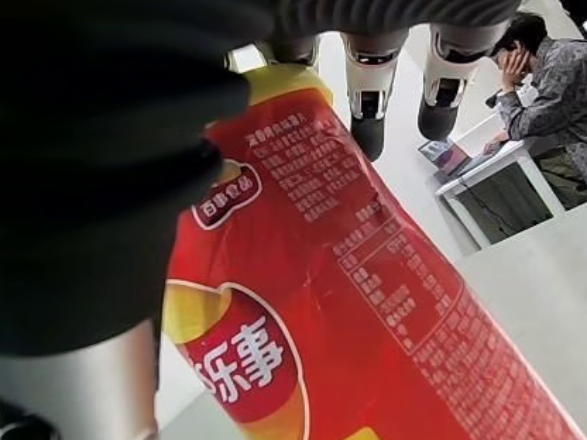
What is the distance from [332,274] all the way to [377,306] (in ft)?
0.048

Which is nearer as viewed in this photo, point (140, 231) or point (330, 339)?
point (140, 231)

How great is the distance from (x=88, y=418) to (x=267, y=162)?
0.068 meters

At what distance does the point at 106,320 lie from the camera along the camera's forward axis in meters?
0.065

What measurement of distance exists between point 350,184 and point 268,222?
24mm

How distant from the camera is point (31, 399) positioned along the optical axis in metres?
0.065

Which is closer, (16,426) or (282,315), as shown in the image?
(16,426)

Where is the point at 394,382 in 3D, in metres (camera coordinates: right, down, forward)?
(0.025, 0.040, 0.108)

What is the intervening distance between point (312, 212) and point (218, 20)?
0.060 m

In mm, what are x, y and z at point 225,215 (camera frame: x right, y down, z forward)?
(-17, -1, 111)

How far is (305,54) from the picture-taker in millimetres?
121

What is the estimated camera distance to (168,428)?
0.823 meters

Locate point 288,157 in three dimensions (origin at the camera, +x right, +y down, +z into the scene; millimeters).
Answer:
(-1, -16, 117)

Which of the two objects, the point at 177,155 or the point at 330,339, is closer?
the point at 177,155

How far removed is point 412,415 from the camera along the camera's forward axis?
0.106m

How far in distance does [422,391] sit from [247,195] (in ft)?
0.215

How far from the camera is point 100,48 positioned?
0.052 metres

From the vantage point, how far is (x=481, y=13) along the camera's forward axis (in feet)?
0.291

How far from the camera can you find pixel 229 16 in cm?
6.1

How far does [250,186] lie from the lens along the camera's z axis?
11.3 centimetres

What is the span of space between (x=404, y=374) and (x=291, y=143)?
6.6 cm
